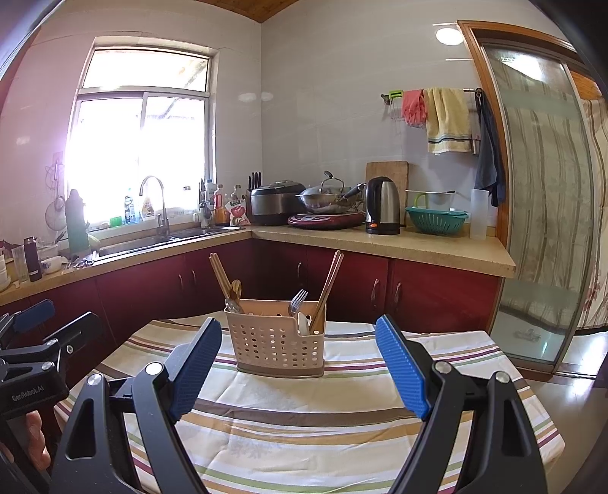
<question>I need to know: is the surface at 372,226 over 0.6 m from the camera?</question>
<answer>Yep.</answer>
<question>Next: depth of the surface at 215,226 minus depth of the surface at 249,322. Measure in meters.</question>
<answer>About 1.074 m.</answer>
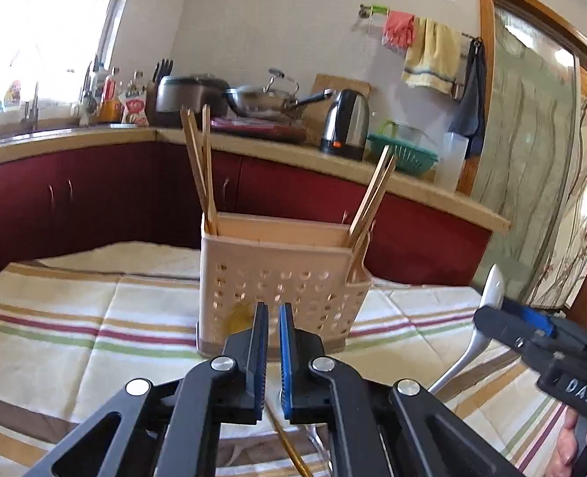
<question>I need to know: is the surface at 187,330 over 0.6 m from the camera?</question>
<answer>Nope.</answer>
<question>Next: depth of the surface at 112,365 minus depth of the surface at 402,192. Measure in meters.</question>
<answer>About -0.423 m.</answer>
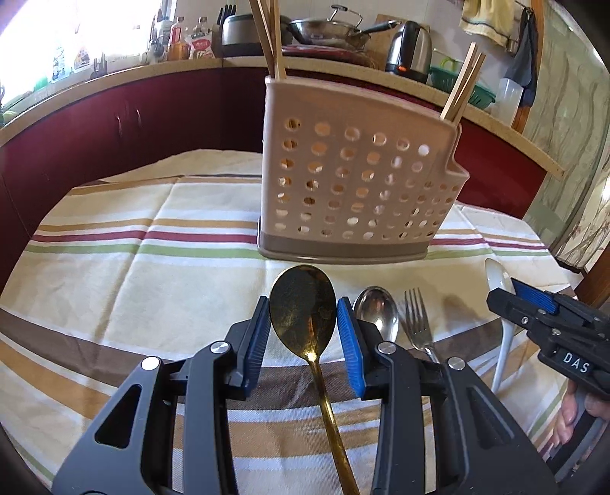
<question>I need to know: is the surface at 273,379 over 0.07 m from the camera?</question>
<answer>Yep.</answer>
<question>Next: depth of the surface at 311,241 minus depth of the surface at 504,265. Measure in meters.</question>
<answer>About -0.055 m.</answer>
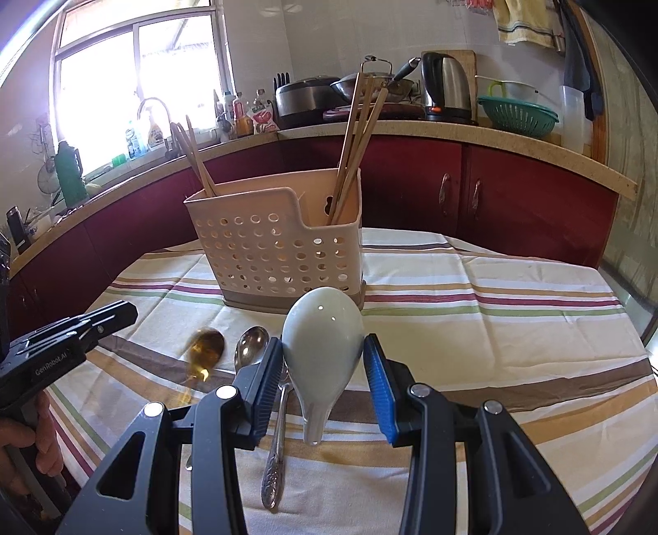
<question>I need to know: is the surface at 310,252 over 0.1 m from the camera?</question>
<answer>Yep.</answer>
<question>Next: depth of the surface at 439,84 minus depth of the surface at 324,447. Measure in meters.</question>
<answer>About 0.314 m.</answer>
